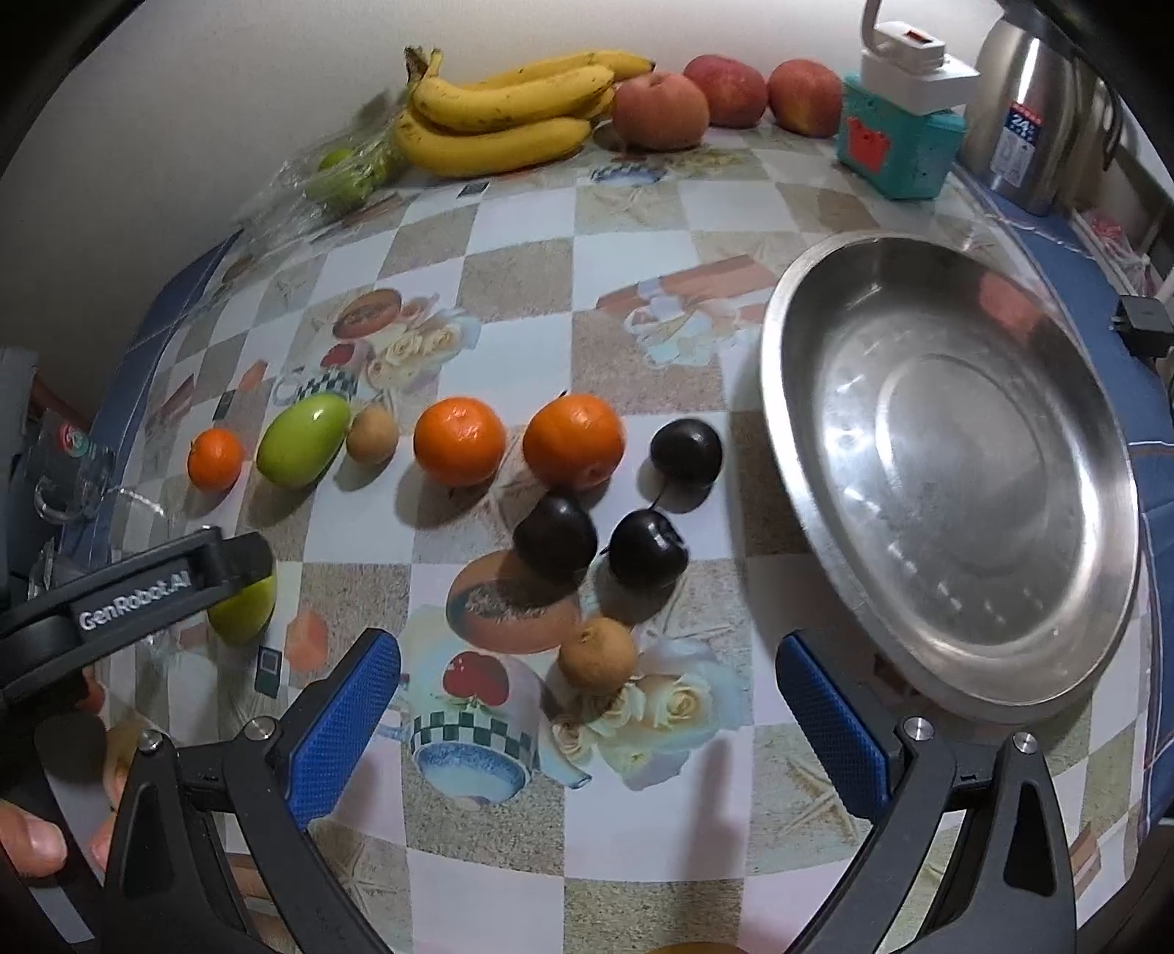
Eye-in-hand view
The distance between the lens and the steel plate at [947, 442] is 154mm.
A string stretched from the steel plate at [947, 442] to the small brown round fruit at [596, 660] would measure 179mm.
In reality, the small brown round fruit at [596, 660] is 25mm wide.
